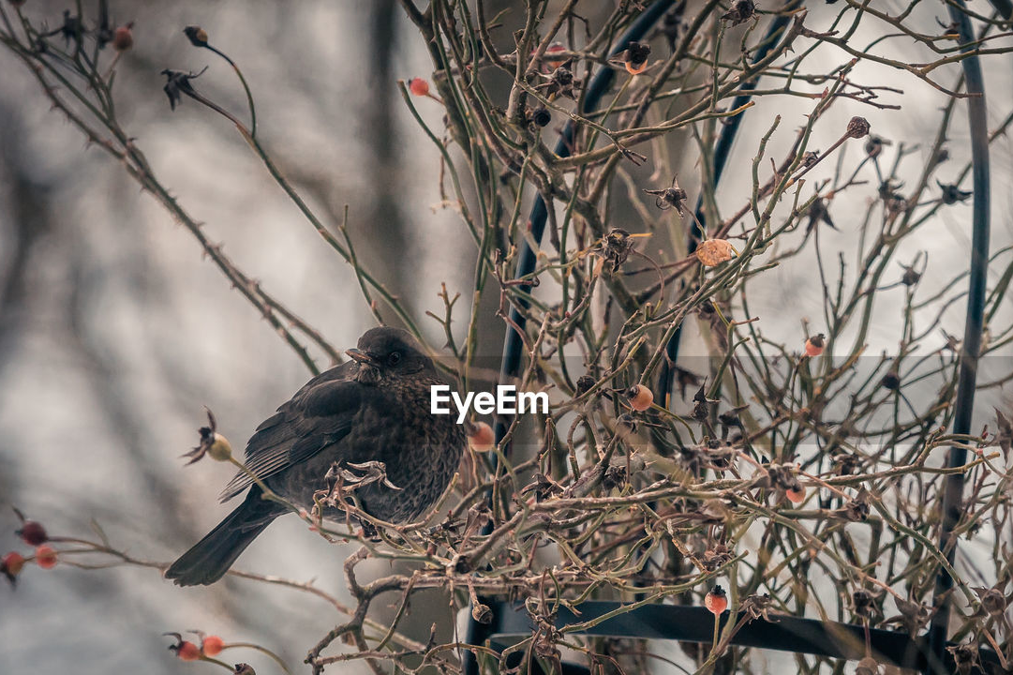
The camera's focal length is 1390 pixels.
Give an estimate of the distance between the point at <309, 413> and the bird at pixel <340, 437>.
They're about 2.6 centimetres apart.
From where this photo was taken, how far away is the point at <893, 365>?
84.2 centimetres or so.
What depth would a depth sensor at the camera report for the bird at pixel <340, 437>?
Depth: 85.8 centimetres.
